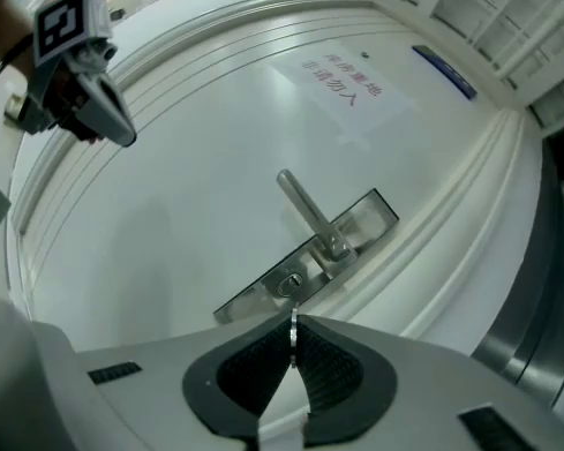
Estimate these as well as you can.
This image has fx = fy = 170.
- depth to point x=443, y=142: 0.28 m
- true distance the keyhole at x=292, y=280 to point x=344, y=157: 0.23 m
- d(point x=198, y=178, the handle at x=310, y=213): 0.22 m
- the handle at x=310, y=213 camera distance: 0.21 m
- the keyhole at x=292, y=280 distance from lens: 0.25 m
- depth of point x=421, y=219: 0.23 m
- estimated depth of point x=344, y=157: 0.29 m
